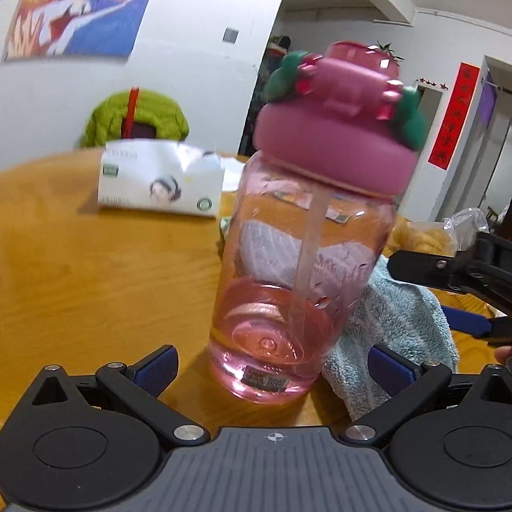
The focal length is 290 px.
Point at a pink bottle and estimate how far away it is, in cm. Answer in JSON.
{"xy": [315, 212], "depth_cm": 10.0}
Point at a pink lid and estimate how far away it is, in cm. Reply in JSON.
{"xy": [331, 132], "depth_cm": 8.4}
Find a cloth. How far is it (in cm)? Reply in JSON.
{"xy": [394, 313], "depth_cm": 15.1}
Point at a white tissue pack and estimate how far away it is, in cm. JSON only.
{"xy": [173, 177], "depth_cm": 31.3}
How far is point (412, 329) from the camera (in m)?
0.141
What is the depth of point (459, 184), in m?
2.777
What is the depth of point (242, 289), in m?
0.124
